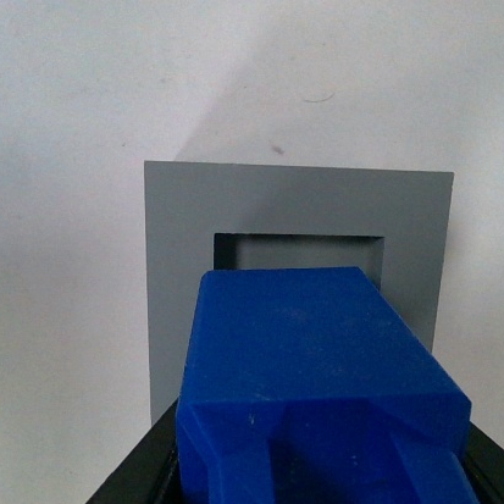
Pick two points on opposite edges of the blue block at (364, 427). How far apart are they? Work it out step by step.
Actual size ≈ 4.3 cm
Endpoints: (177, 427), (468, 427)
Apparent size = 468 − 177 = 291 px
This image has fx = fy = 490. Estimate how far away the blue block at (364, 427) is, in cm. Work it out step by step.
Depth = focal length × actual size ÷ apparent size = 490 × 4.3 ÷ 291 = 7.2 cm
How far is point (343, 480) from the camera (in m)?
0.07
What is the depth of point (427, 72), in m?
0.22
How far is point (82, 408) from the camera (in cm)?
23.3
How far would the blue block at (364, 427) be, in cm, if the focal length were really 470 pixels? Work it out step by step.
Depth = focal length × actual size ÷ apparent size = 470 × 4.3 ÷ 291 = 6.9 cm
